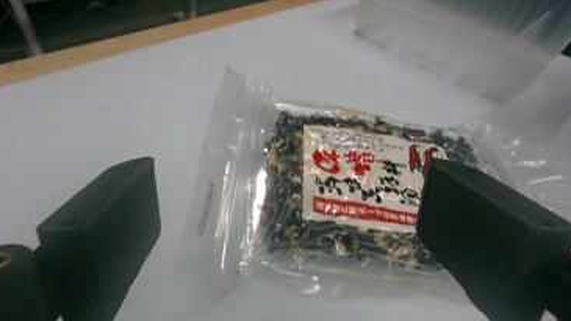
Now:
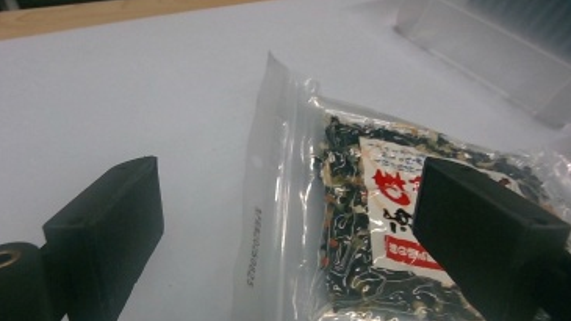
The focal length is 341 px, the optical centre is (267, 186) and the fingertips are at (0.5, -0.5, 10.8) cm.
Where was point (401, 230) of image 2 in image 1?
[328, 192]
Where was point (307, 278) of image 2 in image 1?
[248, 230]
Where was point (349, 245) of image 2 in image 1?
[285, 205]
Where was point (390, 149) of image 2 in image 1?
[329, 132]
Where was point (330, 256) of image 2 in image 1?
[269, 214]
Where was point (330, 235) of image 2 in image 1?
[270, 199]
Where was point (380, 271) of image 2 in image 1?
[307, 222]
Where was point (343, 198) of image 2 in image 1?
[283, 171]
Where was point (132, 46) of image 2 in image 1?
[123, 73]
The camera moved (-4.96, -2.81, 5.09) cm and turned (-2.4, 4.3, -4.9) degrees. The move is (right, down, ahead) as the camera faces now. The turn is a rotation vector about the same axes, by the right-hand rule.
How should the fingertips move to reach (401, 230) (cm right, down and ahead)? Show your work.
In image 1: (328, 192)
Lens distortion: small
With the camera's turn undone = (328, 192) rotated by (2.4, -4.3, 4.9) degrees = (302, 182)
Shift in x = 302 - 401 = -99 px
Pixels from centre = 302 - 267 = 35 px
Depth = (focal length * move right - pixels from centre * move ahead) / shift = (341 * (-4.96) - 35 * 5.09) / (-99) = (-1691.36 - 178.15) / (-99) = -1869.51 / (-99) = 18.9 cm
Right of the camera = (x - centre x) * depth / focal length = (401 - 267) * 18.9 / 341 = 7.4 cm
Down from the camera = (y - centre y) * depth / focal length = (230 - 186) * 18.9 / 341 = 2.4 cm
Offset = (right, down, depth) - fingertips = (7.4, 2.4, 18.9) - (0.5, -0.5, 10.8) = (6.9, 2.9, 8.1) cm
Would the fingertips close on that exact spot? no
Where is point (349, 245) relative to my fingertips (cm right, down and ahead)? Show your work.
In image 1: (285, 205)
Lens distortion: small
With the camera's turn undone = (285, 205) rotated by (2.4, -4.3, 4.9) degrees = (258, 191)
Shift in x = 258 - 349 = -91 px
Pixels from centre = 258 - 267 = -9 px
Depth = (focal length * move right - pixels from centre * move ahead) / shift = (341 * (-4.96) - (-9) * 5.09) / (-91) = (-1691.36 - (-45.81)) / (-91) = -1645.55 / (-91) = 18.1 cm
Right of the camera = (x - centre x) * depth / focal length = (349 - 267) * 18.1 / 341 = 4.4 cm
Down from the camera = (y - centre y) * depth / focal length = (245 - 186) * 18.1 / 341 = 3.1 cm
Offset = (right, down, depth) - fingertips = (4.4, 3.1, 18.1) - (0.5, -0.5, 10.8) = (3.9, 3.6, 7.3) cm
Would the fingertips close on that exact spot? no
